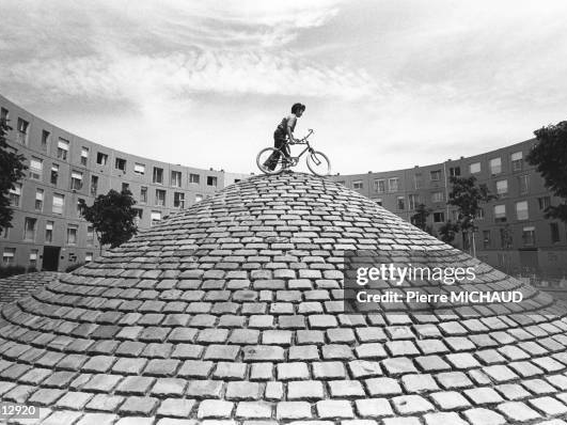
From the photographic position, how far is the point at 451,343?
373 cm

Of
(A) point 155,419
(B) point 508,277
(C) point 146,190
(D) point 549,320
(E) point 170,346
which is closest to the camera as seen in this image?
(A) point 155,419

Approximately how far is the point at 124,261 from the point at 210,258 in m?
1.67

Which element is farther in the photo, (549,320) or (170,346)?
(549,320)

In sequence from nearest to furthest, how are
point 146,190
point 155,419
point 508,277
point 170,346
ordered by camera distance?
1. point 155,419
2. point 170,346
3. point 508,277
4. point 146,190

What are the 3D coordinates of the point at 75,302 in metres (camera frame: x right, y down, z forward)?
(-2.77, 1.20, 4.68)

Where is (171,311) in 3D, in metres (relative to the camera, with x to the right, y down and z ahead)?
(-1.29, 1.14, 4.03)

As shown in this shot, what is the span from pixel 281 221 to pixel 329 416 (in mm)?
3054

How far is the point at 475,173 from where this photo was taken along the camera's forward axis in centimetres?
3869

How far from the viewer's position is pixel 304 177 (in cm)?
721

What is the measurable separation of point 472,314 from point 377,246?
1.49m

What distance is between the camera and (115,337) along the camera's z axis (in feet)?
12.4

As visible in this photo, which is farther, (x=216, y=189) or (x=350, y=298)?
(x=216, y=189)

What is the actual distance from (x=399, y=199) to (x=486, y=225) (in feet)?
33.8

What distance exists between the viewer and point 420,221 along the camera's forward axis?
132 ft

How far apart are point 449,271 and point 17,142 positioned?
103ft

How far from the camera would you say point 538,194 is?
3308 cm

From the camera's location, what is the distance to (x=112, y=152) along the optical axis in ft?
118

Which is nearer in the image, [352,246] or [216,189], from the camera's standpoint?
[352,246]

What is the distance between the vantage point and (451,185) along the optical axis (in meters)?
40.7

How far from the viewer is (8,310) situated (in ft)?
18.0

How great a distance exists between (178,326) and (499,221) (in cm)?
4041

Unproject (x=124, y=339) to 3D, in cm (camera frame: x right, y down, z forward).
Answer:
(-170, 135, 375)
